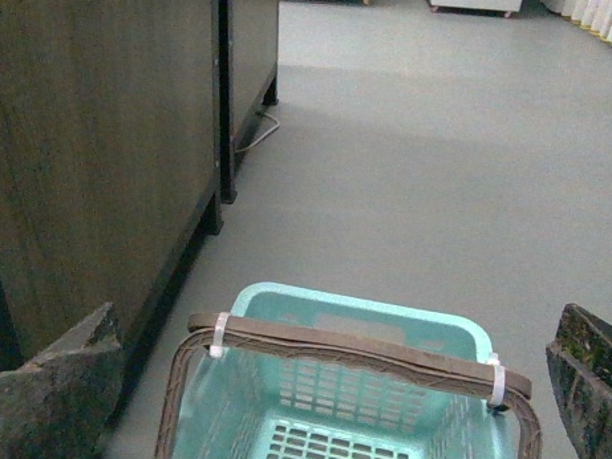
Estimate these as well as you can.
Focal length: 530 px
What's the distance from my viewpoint to the cabinet at <67, 106>, in centimetres?
43.0 centimeters.
how far away is point <325, 431> from the cabinet at <67, 106>
Give it in centimetres.
49.8 centimeters.
How much farther from the camera is point <68, 196> than point <20, 162>, in centimetres?
8.2 centimeters.
